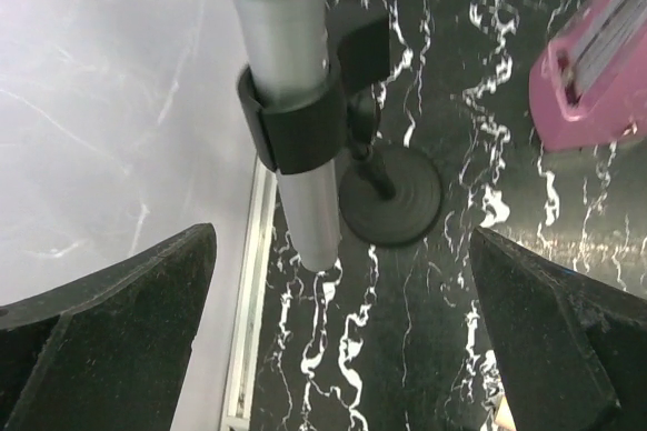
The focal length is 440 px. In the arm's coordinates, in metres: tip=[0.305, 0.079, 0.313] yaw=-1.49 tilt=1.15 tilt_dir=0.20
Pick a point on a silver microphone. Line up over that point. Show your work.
Silver microphone: pixel (284, 24)
Where the gripper would land: (418, 280)
Error right in the image ≈ -0.016 m
Error up in the image ≈ 0.073 m
Image right, in the arm's axes = (cos(yaw), sin(yaw)) = (cos(-1.49), sin(-1.49)) = (0.081, -0.997)
Image up, in the arm's axes = (-sin(yaw), cos(yaw)) = (0.997, 0.081)
Move = error right × image right + error up × image up = -0.016 × (0.081, -0.997) + 0.073 × (0.997, 0.081) = (0.071, 0.022) m
Goal = tip + move = (0.305, 0.079) + (0.071, 0.022) = (0.376, 0.101) m
Length of the move = √(0.071² + 0.022²) = 0.074 m
Lined up to begin with (within 0.02 m)? 0.074 ≥ 0.02, so no
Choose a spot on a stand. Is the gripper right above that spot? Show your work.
Stand: pixel (391, 200)
Where the gripper would land: (418, 280)
Error right in the image ≈ -0.023 m
Error up in the image ≈ 0.079 m
Image right, in the arm's axes = (cos(yaw), sin(yaw)) = (cos(-1.49), sin(-1.49)) = (0.081, -0.997)
Image up, in the arm's axes = (-sin(yaw), cos(yaw)) = (0.997, 0.081)
Move = error right × image right + error up × image up = -0.023 × (0.081, -0.997) + 0.079 × (0.997, 0.081) = (0.077, 0.029) m
Goal = tip + move = (0.305, 0.079) + (0.077, 0.029) = (0.382, 0.108) m
Length of the move = √(0.077² + 0.029²) = 0.082 m
Lined up (within 0.02 m)? 0.082 ≥ 0.02, so no
